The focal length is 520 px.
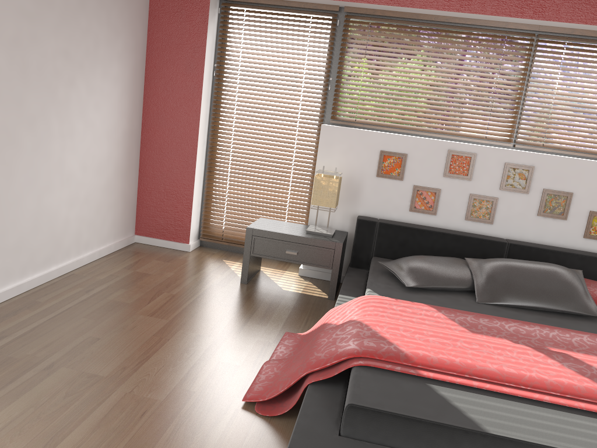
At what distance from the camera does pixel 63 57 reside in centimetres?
317

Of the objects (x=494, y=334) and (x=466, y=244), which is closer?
(x=494, y=334)

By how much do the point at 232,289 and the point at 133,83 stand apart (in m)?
1.80

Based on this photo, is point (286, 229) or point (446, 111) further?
point (446, 111)

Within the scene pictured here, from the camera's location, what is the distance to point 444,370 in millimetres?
2062

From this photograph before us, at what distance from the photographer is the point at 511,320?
2713 millimetres

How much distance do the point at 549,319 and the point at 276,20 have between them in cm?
296

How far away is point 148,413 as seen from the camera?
2.11 metres

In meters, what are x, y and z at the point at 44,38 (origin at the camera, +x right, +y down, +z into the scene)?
(-1.46, -1.06, 2.97)

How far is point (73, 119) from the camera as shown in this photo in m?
3.36

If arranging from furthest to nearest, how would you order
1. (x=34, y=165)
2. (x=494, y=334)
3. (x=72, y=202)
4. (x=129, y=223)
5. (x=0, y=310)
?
(x=129, y=223) > (x=72, y=202) > (x=34, y=165) > (x=0, y=310) > (x=494, y=334)

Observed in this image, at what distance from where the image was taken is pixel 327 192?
3689mm

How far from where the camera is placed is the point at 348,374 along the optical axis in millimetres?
2257

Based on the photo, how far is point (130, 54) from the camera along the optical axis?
3.92 meters

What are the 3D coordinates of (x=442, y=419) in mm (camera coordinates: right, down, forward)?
(493, 669, 1774)

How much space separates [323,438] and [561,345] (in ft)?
4.57

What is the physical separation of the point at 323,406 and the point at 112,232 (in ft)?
8.87

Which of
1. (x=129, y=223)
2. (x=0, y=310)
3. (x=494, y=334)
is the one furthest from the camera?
(x=129, y=223)

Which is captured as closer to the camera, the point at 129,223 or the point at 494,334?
the point at 494,334

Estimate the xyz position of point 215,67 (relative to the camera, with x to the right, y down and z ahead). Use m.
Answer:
(-0.69, -1.29, 4.28)

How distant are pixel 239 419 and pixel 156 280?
1.70 m

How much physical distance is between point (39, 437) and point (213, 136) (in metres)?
2.91

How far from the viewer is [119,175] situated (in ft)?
13.3
